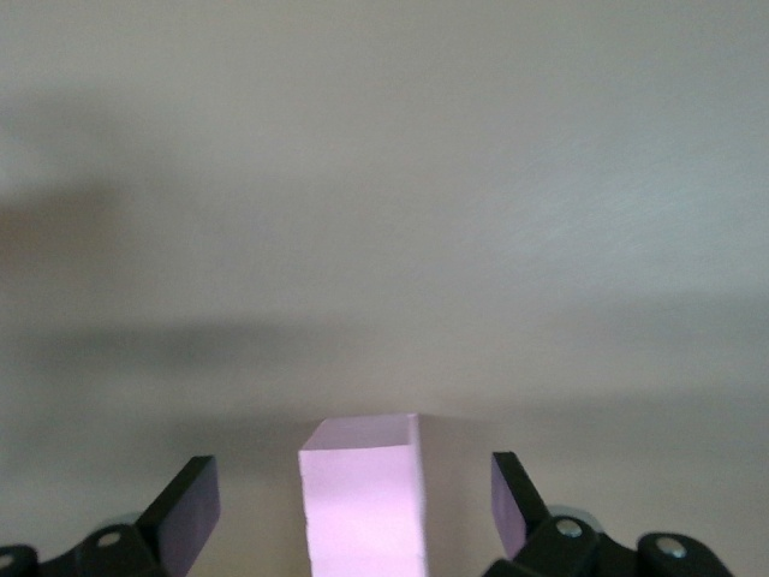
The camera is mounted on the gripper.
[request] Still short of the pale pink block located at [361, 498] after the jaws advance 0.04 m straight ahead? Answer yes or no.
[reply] Yes.
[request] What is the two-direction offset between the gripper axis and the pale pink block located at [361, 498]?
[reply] Left by 0.002 m and down by 0.060 m.
